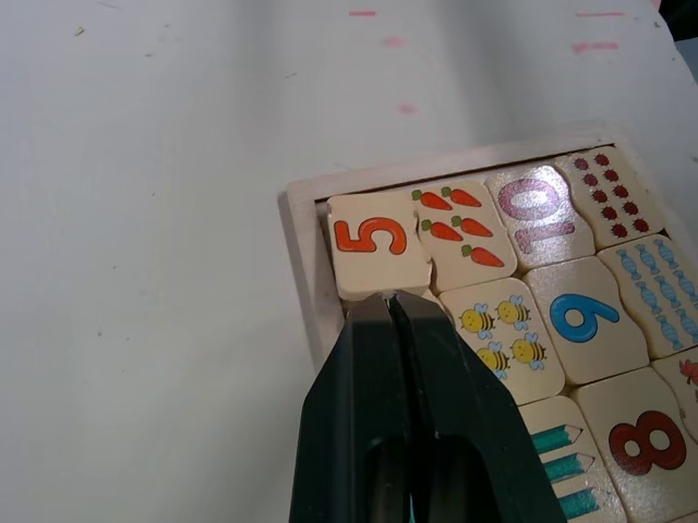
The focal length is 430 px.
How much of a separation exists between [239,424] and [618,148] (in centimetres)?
16.1

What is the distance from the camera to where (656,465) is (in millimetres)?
111

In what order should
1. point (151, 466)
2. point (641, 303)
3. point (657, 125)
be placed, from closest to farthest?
point (151, 466)
point (641, 303)
point (657, 125)

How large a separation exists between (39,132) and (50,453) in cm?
10.6

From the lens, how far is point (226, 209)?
0.459 ft

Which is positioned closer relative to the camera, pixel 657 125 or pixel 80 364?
pixel 80 364

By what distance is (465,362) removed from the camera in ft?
0.236

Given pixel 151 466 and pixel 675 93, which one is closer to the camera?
pixel 151 466

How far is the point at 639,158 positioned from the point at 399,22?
10.8 cm

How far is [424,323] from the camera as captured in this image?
80mm

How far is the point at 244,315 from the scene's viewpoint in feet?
0.414

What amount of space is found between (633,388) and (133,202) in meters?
0.161

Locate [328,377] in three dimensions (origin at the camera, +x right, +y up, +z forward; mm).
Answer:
(-3, -19, 69)

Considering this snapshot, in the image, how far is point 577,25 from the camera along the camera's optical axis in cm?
18.5

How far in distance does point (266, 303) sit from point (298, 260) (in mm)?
16

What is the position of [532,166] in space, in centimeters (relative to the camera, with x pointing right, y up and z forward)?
(6.5, 3.3, 15.2)

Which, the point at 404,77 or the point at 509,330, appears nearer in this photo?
the point at 509,330

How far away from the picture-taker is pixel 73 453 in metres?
0.109

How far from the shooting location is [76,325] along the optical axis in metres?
0.122

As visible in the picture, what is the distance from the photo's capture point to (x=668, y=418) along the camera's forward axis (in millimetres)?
116

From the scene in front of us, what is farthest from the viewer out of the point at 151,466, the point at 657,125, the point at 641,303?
the point at 657,125

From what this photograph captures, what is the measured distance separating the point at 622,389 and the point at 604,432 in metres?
0.013

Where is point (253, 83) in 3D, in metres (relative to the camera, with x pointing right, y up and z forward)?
(-0.036, 0.066, 0.162)
